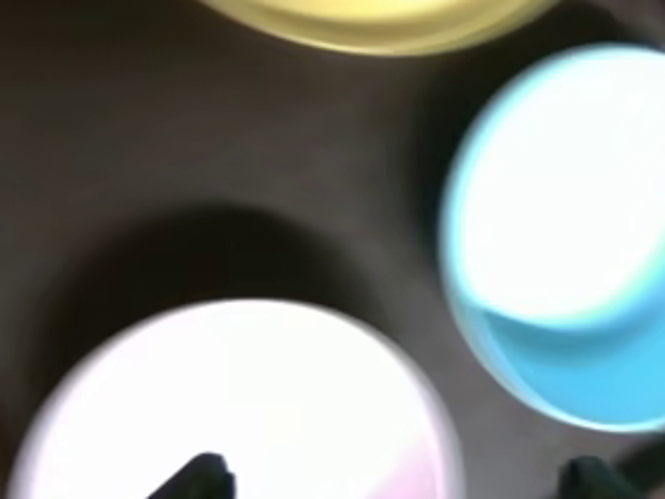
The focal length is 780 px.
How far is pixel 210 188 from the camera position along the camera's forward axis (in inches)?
10.32

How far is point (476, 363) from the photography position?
27.9 cm

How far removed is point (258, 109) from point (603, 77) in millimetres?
117

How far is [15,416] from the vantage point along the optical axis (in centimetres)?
25.5

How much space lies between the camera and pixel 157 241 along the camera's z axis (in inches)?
10.25

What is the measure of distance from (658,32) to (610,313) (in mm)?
108

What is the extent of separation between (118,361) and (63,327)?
43 mm

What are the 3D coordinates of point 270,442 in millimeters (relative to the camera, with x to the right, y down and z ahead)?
(-20, 63, 259)

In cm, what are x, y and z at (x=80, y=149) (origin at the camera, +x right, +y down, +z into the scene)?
(-8.0, -3.2, 25.5)

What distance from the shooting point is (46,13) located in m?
0.252

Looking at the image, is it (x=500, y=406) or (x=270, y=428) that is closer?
(x=270, y=428)

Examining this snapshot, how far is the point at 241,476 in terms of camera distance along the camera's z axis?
0.260 metres

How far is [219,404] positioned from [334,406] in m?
0.038

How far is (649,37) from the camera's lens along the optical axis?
0.931 feet

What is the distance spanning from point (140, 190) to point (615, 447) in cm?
19.6

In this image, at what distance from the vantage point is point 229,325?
22.8cm

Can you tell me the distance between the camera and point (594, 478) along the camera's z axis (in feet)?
0.271

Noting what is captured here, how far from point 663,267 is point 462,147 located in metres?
0.089

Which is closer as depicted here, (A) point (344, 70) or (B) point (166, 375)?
(B) point (166, 375)

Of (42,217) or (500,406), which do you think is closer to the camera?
(42,217)

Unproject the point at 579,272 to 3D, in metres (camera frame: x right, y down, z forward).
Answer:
(0.091, 0.008, 0.281)
